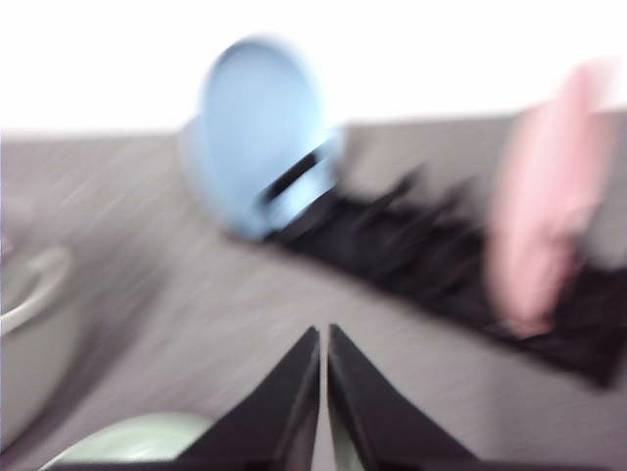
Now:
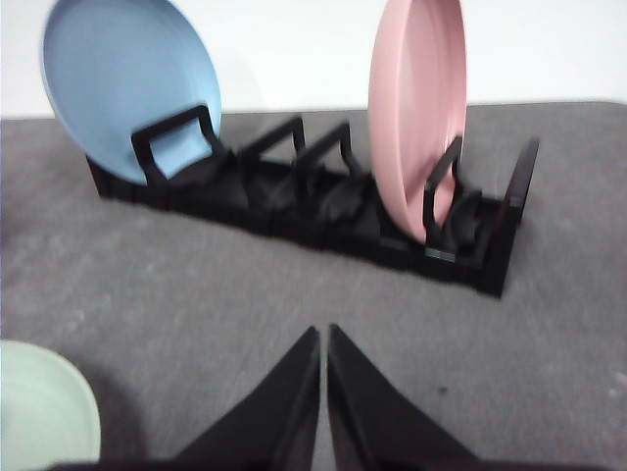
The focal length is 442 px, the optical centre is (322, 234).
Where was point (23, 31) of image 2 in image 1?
[151, 54]
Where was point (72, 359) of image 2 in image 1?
hidden
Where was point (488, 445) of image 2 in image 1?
out of view
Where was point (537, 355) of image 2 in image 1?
out of view
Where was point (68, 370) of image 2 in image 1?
hidden
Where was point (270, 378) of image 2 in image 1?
on the gripper
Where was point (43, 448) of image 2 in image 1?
out of view
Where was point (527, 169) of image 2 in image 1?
out of view
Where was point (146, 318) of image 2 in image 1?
hidden
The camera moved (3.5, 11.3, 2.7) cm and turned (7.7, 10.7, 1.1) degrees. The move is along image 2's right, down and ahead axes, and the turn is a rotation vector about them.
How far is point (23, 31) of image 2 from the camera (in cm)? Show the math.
Same point in image 1: (151, 54)
Lens distortion: small
Corrected for the turn = (151, 54) rotated by (-7.7, -10.7, -1.1) degrees = (55, 111)
Disparity in y = 111 - 31 = 80 px
Pixels from centre = 111 - 234 = -123 px
Depth = (focal length * move down - pixels from centre * move ahead) / disparity = (442 * 11.3 - (-123) * 2.7) / 80 = (4994.6 - (-332.1)) / 80 = 5326.7 / 80 = 66.6 cm
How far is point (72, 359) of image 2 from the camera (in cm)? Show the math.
Same point in image 1: hidden, so can't triangulate
Depth ~ 28.1 cm
